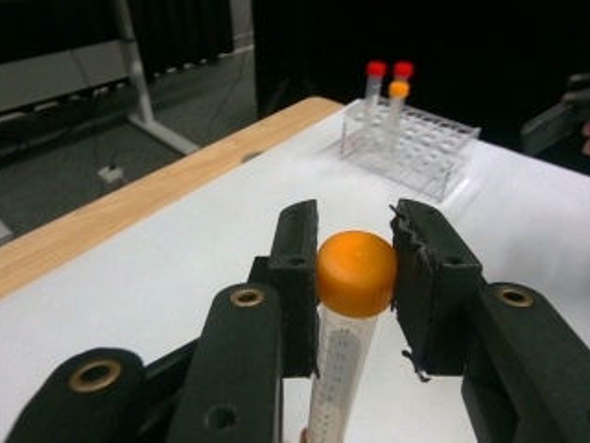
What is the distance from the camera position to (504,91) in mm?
867

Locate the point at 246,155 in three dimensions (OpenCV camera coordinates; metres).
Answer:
(-0.071, -0.097, 0.601)

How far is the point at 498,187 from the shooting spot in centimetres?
51.8

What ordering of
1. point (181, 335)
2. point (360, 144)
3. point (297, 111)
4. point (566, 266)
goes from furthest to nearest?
point (297, 111), point (360, 144), point (566, 266), point (181, 335)

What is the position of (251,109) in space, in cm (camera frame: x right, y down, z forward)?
(-21.9, -57.4, 207.9)

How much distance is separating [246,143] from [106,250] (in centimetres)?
28.5

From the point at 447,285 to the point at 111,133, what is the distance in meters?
2.014

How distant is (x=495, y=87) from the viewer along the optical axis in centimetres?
87.9

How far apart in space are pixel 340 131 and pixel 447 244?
565 millimetres

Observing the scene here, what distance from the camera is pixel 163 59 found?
7.557ft

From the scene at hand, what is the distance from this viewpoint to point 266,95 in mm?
1641

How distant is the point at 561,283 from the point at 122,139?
5.948ft

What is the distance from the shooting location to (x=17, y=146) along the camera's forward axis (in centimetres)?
172.9

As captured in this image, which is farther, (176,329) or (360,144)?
(360,144)

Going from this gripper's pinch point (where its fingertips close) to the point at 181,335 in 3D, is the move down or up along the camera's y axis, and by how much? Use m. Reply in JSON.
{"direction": "down", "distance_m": 0.087}

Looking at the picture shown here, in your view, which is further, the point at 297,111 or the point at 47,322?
the point at 297,111

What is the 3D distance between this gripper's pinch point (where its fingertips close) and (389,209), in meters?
0.379

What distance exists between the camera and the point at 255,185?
51.0cm

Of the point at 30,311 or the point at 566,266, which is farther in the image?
the point at 566,266

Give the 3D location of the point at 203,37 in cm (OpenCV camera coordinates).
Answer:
(-54.1, -109.8, 242.7)

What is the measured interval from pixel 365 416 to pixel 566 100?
0.904ft

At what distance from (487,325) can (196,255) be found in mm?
372

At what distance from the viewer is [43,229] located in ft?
1.535

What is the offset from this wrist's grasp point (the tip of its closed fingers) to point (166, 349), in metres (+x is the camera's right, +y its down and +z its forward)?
(-0.120, 0.096, 0.217)

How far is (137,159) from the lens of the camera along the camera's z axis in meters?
1.690

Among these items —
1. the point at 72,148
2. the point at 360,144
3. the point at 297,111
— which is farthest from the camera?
the point at 72,148

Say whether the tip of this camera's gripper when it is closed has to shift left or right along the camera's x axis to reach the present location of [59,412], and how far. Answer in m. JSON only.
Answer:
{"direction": "left", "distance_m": 0.046}
